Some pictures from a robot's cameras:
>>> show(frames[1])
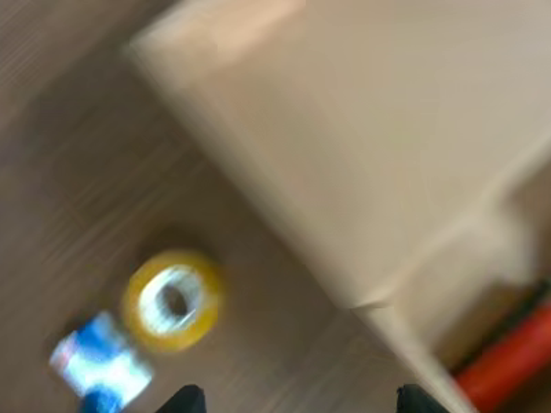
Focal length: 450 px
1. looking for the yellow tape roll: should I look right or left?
Left.
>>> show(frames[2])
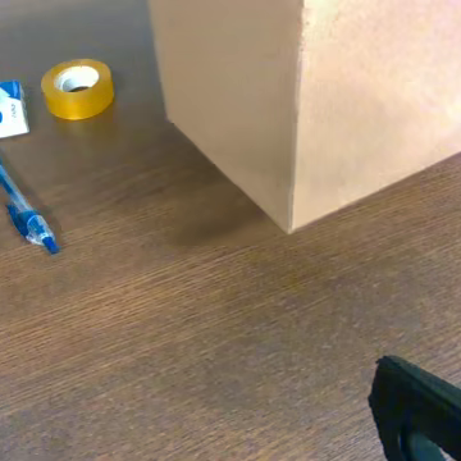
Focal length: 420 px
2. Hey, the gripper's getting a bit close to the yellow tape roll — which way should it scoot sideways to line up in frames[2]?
Left.
